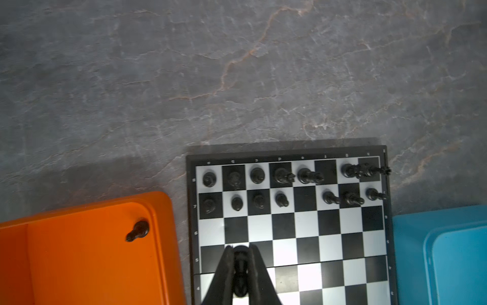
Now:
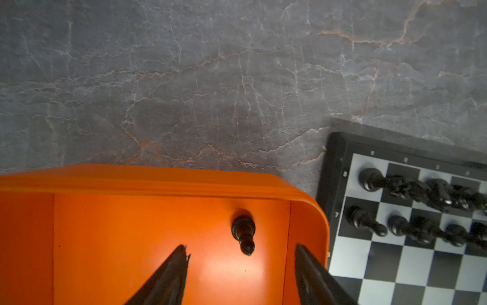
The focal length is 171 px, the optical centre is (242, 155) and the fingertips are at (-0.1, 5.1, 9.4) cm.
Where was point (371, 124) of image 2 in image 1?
[216, 143]
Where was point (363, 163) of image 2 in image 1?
[204, 170]
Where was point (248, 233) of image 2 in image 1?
[131, 229]
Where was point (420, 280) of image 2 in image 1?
[267, 237]
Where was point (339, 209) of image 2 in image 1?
[195, 202]
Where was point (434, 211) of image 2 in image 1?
[263, 188]
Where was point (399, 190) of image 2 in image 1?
[233, 181]
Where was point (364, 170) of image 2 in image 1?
[205, 174]
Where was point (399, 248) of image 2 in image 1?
[245, 218]
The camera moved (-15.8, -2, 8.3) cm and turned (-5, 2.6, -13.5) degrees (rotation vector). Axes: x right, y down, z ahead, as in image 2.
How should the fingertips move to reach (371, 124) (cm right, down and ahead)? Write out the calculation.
Match in image 1: (216, 143)
Lens distortion: small
Without the rotation = (216, 143) rotated by (5, -2.6, 13.5) degrees = (213, 121)
Shift in x = 213 - 371 = -158 px
Pixels from centre = 213 - 242 = -29 px
Depth = (focal length × move right - pixels from centre × move ahead) / shift = (171 × (-15.8) - (-29) × 8.3) / (-158) = (-2701.8 - (-240.7)) / (-158) = -2461.1 / (-158) = 15.6 cm
Right of the camera ≈ 11.9 cm
Down from the camera ≈ -2.6 cm
Offset = (right, down, depth) - fingertips = (11.9, -2.6, 15.6) - (-0.1, 5.1, 9.4) = (12.0, -7.7, 6.2) cm
Between the fingers? no
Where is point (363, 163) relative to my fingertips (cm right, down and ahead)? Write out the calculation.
Match in image 1: (204, 170)
Lens distortion: small
Without the rotation = (204, 170) rotated by (5, -2.6, 13.5) degrees = (195, 145)
Shift in x = 195 - 363 = -168 px
Pixels from centre = 195 - 242 = -47 px
Depth = (focal length × move right - pixels from centre × move ahead) / shift = (171 × (-15.8) - (-47) × 8.3) / (-168) = (-2701.8 - (-390.1)) / (-168) = -2311.7 / (-168) = 13.8 cm
Right of the camera = (x - centre x) × depth / focal length = (363 - 242) × 13.8 / 171 = 9.8 cm
Down from the camera = (y - centre y) × depth / focal length = (163 - 155) × 13.8 / 171 = 0.6 cm
Offset = (right, down, depth) - fingertips = (9.8, 0.6, 13.8) - (-0.1, 5.1, 9.4) = (9.9, -4.5, 4.4) cm
Between the fingers? no
